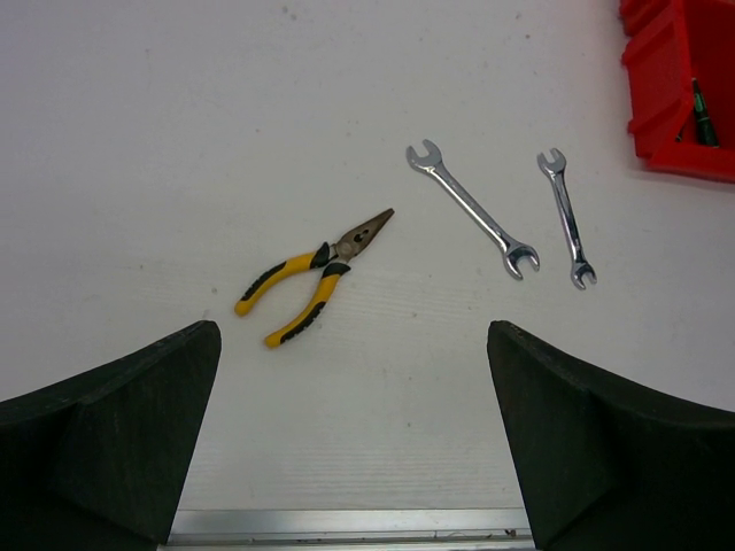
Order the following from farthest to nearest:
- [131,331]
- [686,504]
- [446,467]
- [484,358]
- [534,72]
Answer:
[534,72] > [484,358] > [446,467] > [131,331] > [686,504]

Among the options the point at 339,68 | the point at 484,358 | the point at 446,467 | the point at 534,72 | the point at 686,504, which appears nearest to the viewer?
the point at 686,504

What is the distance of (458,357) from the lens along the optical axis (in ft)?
1.323

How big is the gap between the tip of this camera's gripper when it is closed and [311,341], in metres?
0.237

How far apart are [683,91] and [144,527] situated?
0.536m

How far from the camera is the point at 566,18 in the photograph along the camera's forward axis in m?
0.515

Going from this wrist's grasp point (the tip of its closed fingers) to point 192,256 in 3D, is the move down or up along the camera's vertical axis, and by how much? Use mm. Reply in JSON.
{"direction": "up", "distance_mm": 38}

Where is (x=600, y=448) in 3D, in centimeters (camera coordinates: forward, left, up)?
(7.8, -4.1, -2.9)

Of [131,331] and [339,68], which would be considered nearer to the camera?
[131,331]

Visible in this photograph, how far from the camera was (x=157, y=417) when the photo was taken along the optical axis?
108 millimetres

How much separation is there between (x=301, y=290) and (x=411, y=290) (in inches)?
3.89

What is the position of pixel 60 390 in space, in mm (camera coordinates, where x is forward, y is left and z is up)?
(88, 61, -22)

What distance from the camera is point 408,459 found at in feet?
1.234

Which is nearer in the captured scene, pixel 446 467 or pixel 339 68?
pixel 446 467

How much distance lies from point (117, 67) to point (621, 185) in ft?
1.679

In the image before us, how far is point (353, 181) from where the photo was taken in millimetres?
418

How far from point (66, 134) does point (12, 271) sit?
122mm

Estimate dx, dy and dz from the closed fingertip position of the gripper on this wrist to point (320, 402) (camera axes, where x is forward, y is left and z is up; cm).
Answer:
(22.2, 3.5, -8.3)

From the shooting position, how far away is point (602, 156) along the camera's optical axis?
0.483 meters

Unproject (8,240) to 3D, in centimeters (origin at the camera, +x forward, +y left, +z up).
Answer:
(34.9, 28.5, 3.3)

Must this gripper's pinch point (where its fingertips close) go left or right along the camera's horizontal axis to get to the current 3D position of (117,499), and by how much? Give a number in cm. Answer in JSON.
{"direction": "left", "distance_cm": 4.6}

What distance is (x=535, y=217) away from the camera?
449mm

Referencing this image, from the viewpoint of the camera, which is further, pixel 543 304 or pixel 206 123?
pixel 543 304

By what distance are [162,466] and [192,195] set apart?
1.041 feet

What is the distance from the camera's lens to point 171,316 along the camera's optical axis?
0.362 m

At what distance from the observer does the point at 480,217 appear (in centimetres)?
43.5

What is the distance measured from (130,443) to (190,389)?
0.102ft
